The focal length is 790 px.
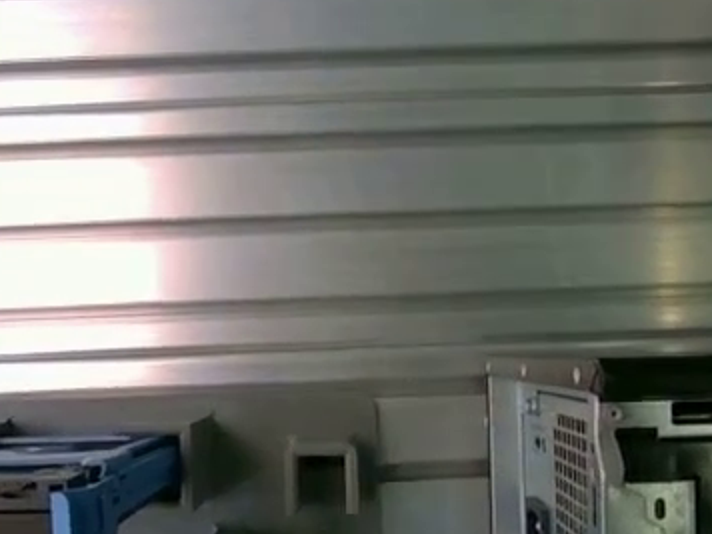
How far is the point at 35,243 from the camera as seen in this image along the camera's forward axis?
37.9cm

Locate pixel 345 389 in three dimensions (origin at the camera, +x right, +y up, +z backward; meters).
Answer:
(-0.005, -0.058, -0.373)

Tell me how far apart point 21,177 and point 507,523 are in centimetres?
28.1

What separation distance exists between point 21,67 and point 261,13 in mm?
119

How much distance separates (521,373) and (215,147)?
18.4cm

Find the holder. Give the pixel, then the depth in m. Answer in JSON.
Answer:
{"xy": [257, 533], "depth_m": 0.358}

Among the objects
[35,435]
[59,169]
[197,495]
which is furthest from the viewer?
[59,169]

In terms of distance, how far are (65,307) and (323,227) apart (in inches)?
5.07

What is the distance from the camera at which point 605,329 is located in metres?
0.378

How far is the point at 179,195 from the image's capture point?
0.382m

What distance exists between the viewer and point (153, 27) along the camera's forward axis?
1.280 feet

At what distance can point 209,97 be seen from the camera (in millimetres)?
387

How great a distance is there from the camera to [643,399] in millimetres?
207

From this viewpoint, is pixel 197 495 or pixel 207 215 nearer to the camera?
pixel 197 495

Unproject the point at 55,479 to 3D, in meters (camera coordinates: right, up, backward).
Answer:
(-0.085, -0.060, -0.217)

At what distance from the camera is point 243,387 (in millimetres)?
372

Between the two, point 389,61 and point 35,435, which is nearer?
point 35,435

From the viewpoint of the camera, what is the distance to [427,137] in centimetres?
38.6
